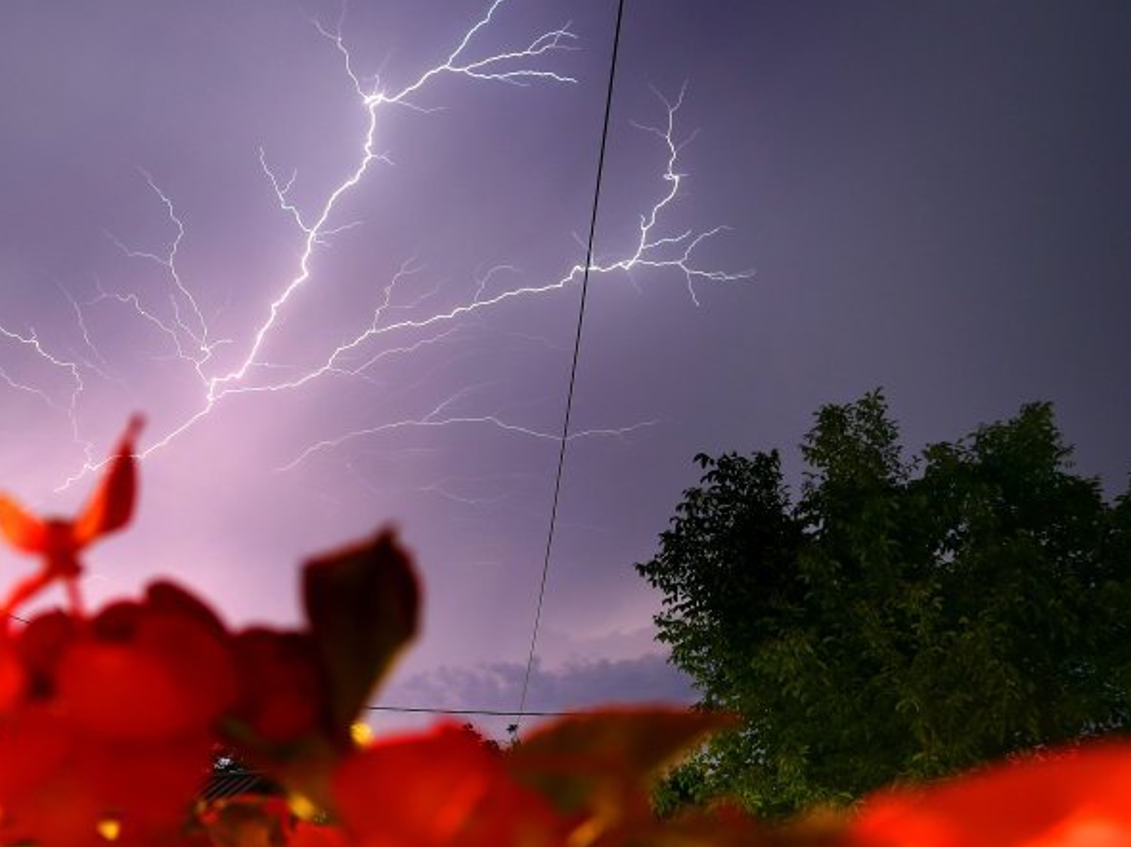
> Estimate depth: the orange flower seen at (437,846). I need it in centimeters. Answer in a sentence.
The orange flower seen at (437,846) appears at a camera distance of 21.5 centimeters.
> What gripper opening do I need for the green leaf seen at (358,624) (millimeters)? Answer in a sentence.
The green leaf seen at (358,624) measures 18 millimeters across.
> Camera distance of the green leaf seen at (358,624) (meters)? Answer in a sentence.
In this image, the depth of the green leaf seen at (358,624) is roughly 0.249 meters.
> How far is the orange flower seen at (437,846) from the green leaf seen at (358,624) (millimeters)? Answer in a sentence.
Between the orange flower seen at (437,846) and the green leaf seen at (358,624), the distance is 46 millimeters.
